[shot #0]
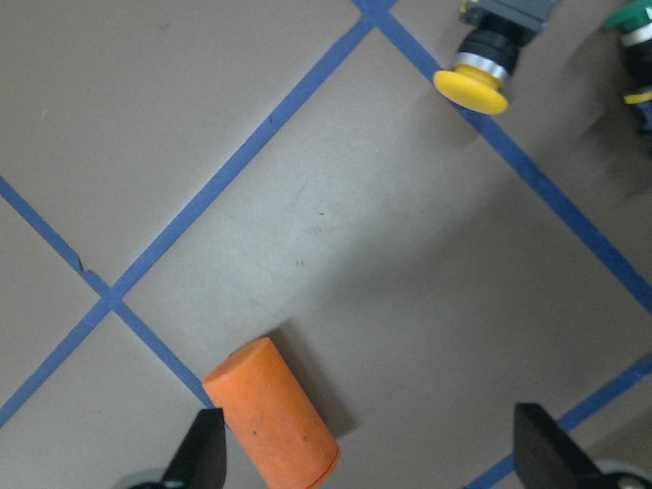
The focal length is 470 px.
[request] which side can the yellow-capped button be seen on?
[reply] right
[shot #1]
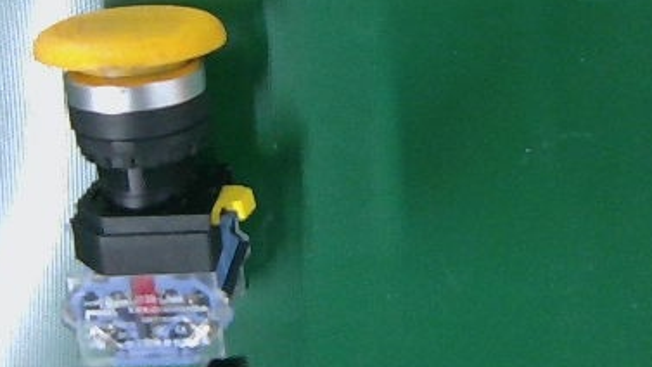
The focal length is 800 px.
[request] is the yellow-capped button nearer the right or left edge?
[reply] left
